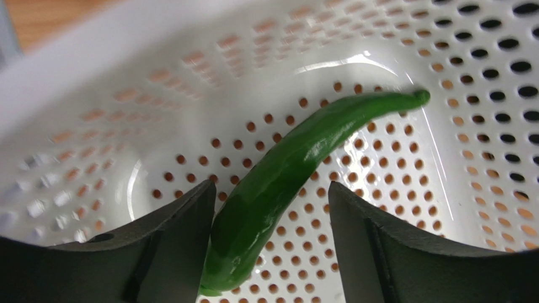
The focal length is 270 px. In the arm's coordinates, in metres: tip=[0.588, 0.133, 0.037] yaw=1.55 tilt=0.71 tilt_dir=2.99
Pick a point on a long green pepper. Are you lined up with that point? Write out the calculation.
Long green pepper: at (297, 171)
Where the gripper would land if lowered straight down: (271, 188)
Offset right in the image ≈ 0.011 m
Offset up in the image ≈ 0.013 m
Image right, in the arm's axes = (cos(yaw), sin(yaw)) = (cos(1.55), sin(1.55)) = (0.021, 1.000)
Image up, in the arm's axes = (-sin(yaw), cos(yaw)) = (-1.000, 0.021)
Move = offset right · image right + offset up · image up = 0.011 · (0.021, 1.000) + 0.013 · (-1.000, 0.021) = (-0.013, 0.011) m
Goal = tip + move = (0.588, 0.133) + (-0.013, 0.011) = (0.575, 0.144) m
Length of the move = √((-0.013)² + 0.011²) = 0.017 m
Lined up (within 0.02 m)? 0.017 < 0.02, so yes
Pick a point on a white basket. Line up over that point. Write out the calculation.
White basket: at (443, 158)
Where the gripper would land if lowered straight down: (271, 188)
Offset right in the image ≈ 0.107 m
Offset up in the image ≈ 0.015 m
Image right, in the arm's axes = (cos(yaw), sin(yaw)) = (cos(1.55), sin(1.55)) = (0.021, 1.000)
Image up, in the arm's axes = (-sin(yaw), cos(yaw)) = (-1.000, 0.021)
Move = offset right · image right + offset up · image up = 0.107 · (0.021, 1.000) + 0.015 · (-1.000, 0.021) = (-0.013, 0.107) m
Goal = tip + move = (0.588, 0.133) + (-0.013, 0.107) = (0.575, 0.240) m
Length of the move = √((-0.013)² + 0.107²) = 0.108 m
Lined up before moving (within 0.02 m)? 0.108 ≥ 0.02, so no
